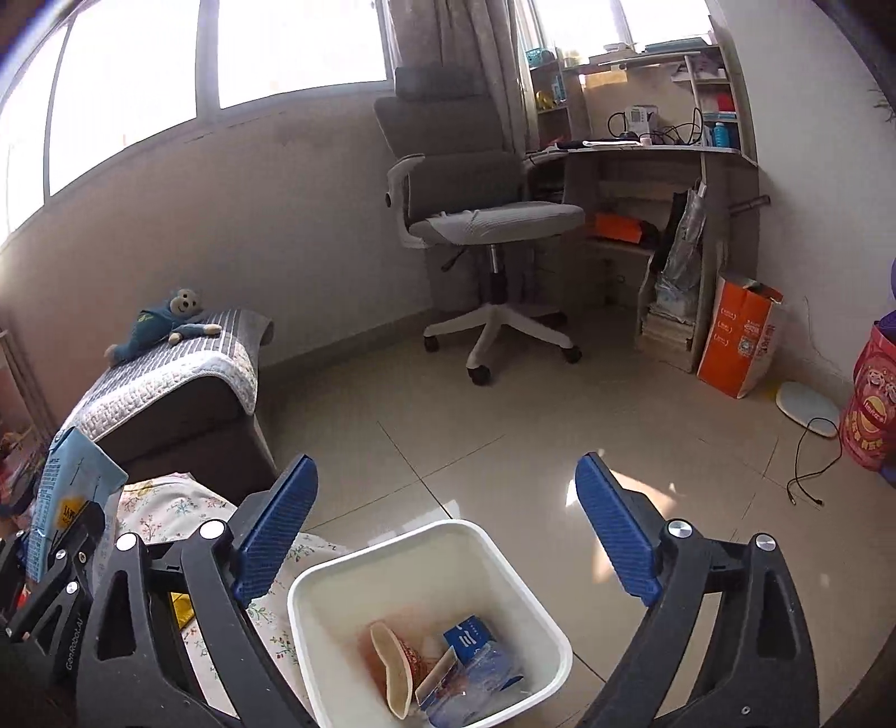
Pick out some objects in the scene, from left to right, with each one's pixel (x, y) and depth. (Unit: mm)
- white plastic bin: [427, 580]; 351 mm
- gray office chair: [453, 181]; 1043 mm
- blue box: [470, 635]; 382 mm
- wooden desk: [638, 181]; 1067 mm
- black cable: [670, 132]; 865 mm
- clear plastic packaging: [677, 286]; 851 mm

